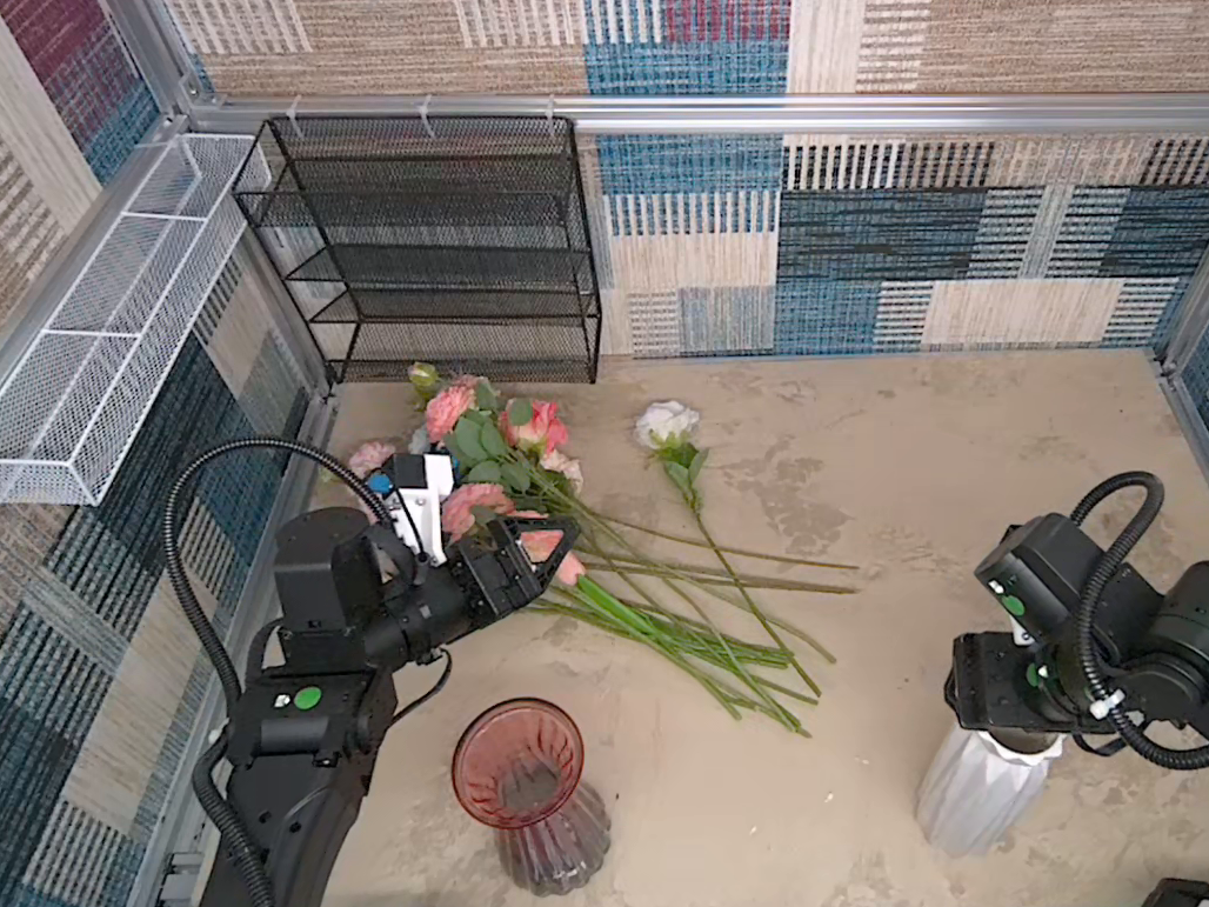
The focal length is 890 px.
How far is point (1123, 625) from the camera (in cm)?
51.3
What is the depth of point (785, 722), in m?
0.90
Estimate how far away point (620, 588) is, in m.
0.98
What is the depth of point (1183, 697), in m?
0.46
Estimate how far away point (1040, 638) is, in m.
0.55
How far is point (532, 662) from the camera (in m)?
0.95
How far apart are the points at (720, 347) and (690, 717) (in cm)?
54.8
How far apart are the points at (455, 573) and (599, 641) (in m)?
0.33
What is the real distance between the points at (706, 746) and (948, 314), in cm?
68.0
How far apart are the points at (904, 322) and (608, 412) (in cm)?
43.2
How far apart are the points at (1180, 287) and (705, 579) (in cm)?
77.5
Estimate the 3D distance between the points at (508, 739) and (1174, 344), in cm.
104.7
